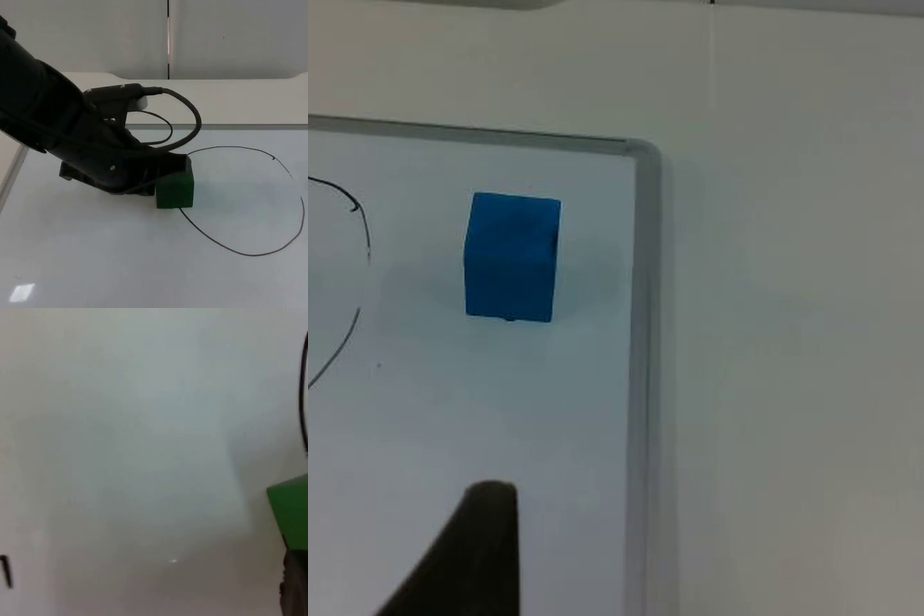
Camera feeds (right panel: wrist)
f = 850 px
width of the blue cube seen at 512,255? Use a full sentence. To fit around the blue cube seen at 512,255, the fingers should spread 1.9 inches.
